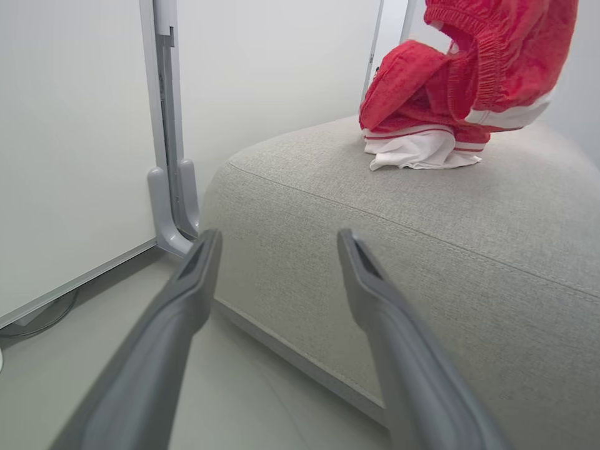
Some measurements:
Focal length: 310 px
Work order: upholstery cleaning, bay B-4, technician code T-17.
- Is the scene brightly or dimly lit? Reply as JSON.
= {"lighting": "bright"}
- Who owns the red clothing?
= Can't tell from the photo.
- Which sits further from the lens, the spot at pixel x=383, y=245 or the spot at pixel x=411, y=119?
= spot at pixel x=411, y=119
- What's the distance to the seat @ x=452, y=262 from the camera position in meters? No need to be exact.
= 0.28
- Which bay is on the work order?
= The work order lists bay B-4.
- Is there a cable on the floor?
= Yes, a dark cable lies on the floor at the left.
